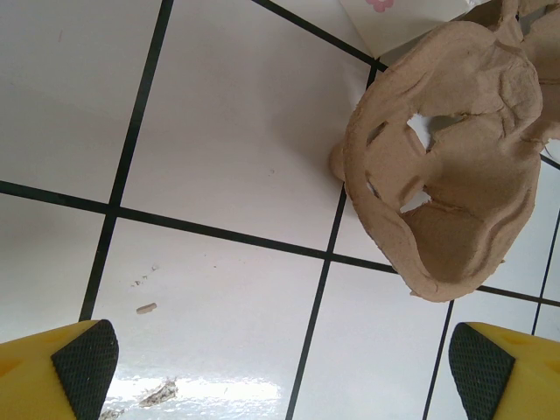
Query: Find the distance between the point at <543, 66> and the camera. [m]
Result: 0.210m
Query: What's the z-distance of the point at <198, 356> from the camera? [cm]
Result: 14.7cm
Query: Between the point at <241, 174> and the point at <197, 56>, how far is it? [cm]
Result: 5.0cm
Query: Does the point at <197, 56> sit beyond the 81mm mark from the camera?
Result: Yes
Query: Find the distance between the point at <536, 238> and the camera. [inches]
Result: 9.9in
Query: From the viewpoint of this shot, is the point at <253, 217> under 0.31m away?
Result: Yes
